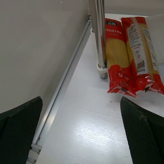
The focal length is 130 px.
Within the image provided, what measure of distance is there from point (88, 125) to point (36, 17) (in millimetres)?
340

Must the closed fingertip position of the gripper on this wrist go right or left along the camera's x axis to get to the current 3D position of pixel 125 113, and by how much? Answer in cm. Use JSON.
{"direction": "right", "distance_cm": 4.2}

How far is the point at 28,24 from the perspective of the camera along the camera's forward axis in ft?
1.144

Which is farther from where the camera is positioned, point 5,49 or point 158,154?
point 5,49

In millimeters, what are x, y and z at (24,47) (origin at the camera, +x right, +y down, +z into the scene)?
(-150, -91, 355)

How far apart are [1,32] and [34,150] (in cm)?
33.4

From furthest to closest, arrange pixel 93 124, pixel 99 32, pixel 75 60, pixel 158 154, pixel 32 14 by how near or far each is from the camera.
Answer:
pixel 75 60
pixel 93 124
pixel 32 14
pixel 99 32
pixel 158 154

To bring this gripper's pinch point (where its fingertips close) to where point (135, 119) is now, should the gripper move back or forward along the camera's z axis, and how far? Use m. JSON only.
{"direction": "back", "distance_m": 0.052}

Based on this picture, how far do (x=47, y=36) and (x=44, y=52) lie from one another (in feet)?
0.169

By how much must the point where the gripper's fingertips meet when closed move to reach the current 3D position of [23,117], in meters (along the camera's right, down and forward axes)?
(-0.044, 0.010, -0.043)

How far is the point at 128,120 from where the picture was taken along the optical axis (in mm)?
114

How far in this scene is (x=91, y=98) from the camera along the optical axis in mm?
441

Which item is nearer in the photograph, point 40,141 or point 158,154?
point 158,154

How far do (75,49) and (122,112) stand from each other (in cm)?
48.8

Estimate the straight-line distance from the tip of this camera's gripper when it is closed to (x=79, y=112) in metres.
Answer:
0.287

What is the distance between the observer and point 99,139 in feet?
1.229

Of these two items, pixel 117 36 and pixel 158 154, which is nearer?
pixel 158 154

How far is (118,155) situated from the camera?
0.347 meters

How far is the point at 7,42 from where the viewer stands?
0.304 metres

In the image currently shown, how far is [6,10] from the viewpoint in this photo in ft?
0.936

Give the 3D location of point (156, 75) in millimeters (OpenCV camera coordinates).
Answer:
(182, -15, 319)

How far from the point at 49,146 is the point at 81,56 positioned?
33.8cm

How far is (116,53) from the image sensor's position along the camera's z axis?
37.9cm

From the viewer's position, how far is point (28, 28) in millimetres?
352

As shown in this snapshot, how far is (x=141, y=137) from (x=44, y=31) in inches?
16.08

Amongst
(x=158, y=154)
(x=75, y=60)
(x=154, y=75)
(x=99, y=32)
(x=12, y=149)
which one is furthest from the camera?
(x=75, y=60)

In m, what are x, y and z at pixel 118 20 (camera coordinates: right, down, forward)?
(0.132, -0.222, 0.479)
